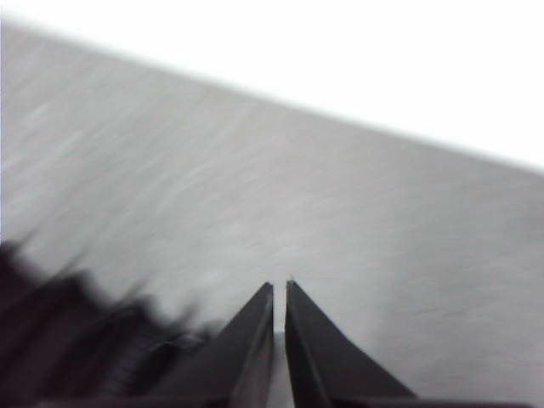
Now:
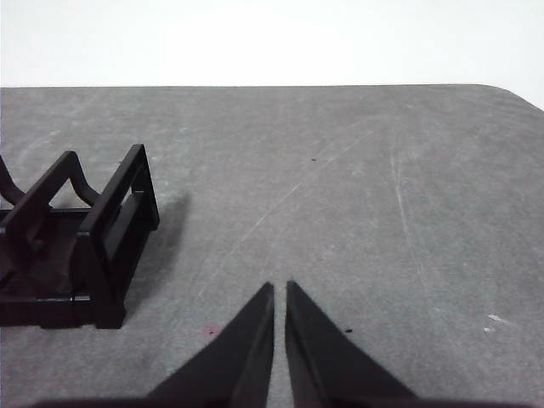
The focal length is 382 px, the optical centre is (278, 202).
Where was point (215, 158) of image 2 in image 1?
[334, 275]
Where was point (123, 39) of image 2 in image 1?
[270, 70]
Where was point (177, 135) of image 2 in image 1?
[300, 219]
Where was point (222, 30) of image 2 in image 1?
[379, 85]
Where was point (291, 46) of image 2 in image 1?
[453, 119]
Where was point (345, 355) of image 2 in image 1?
on the gripper
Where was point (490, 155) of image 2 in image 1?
out of view
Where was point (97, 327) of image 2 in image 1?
out of view
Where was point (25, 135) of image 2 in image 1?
[158, 177]
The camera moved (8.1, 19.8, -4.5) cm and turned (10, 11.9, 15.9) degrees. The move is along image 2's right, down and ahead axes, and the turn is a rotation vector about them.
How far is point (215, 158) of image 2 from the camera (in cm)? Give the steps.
Same point in image 1: (334, 275)
Lens distortion: small
Corrected for the turn = (334, 275) rotated by (-10, -11.9, -15.9) degrees = (284, 337)
Disparity in y = 337 - 158 = 179 px
Pixels from centre = 337 - 202 = 135 px
Depth = (focal length × move down - pixels from centre × move ahead) / disparity = (382 × 19.8 - 135 × (-4.5)) / 179 = (7563.6 - (-607.5)) / 179 = 8171.1 / 179 = 45.6 cm
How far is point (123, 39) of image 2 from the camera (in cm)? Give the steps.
Same point in image 1: (270, 70)
Lens distortion: small
Corrected for the turn = (270, 70) rotated by (-10, -11.9, -15.9) degrees = (165, 155)
Disparity in y = 155 - 39 = 116 px
Pixels from centre = 155 - 202 = -47 px
Depth = (focal length × move down - pixels from centre × move ahead) / disparity = (382 × 19.8 - (-47) × (-4.5)) / 116 = (7563.6 - 211.5) / 116 = 7352.1 / 116 = 63.4 cm
